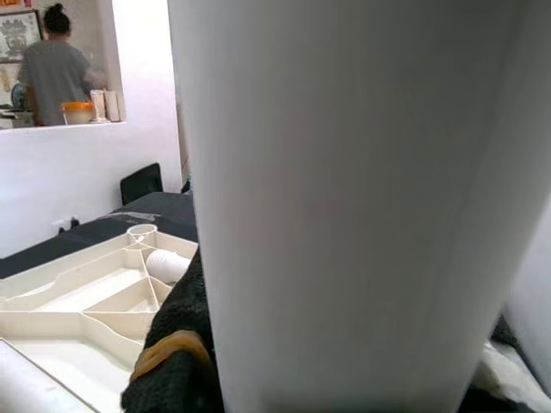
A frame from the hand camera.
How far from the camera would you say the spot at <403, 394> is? ~0.060 meters
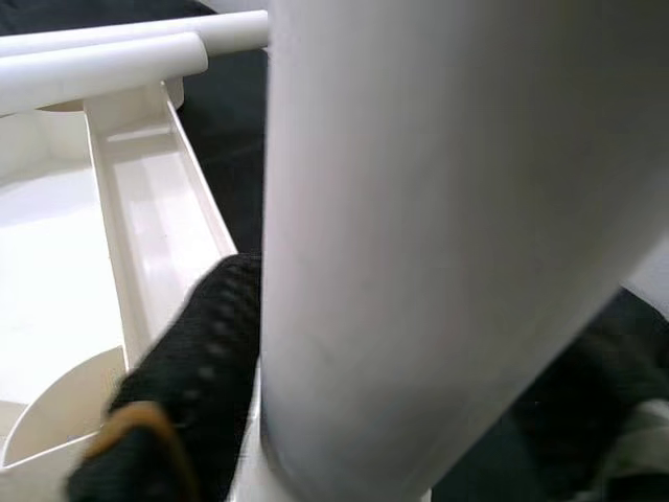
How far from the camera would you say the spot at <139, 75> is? ~0.240 meters
